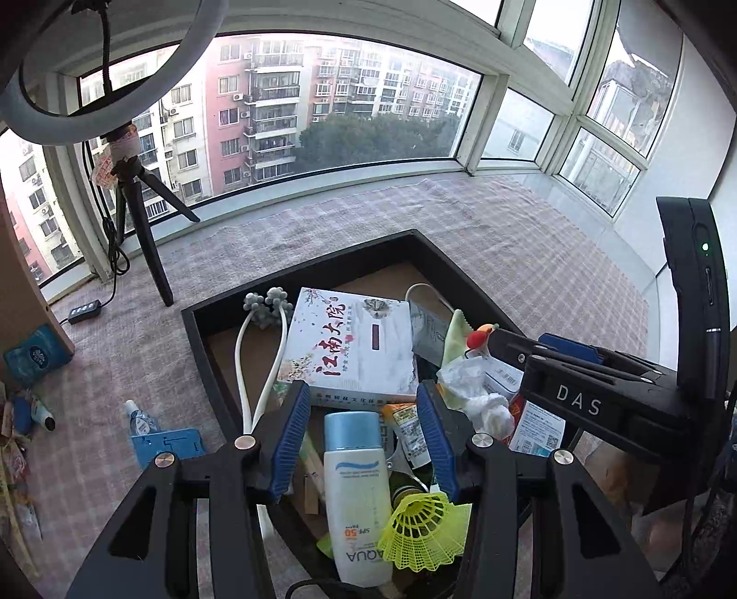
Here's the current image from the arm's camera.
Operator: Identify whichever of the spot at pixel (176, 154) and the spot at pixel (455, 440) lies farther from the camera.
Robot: the spot at pixel (176, 154)
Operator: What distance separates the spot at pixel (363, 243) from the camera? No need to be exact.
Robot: 35 cm
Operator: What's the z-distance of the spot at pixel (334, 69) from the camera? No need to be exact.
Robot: 35 cm
